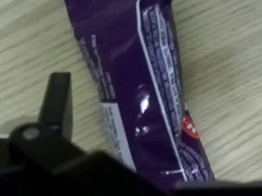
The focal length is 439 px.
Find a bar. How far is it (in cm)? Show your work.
Pixel: (124, 67)
Edge pixels: (96, 85), (179, 60)
Apparent size = √((179 - 96)² + (85 - 60)²) = 87 px
Real size ≈ 3.4 cm
Depth = focal length · real size / apparent size = 439 · 3.4 / 87 = 17.2 cm
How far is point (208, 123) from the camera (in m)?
0.200
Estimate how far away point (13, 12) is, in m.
0.190
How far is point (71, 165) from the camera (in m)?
0.095
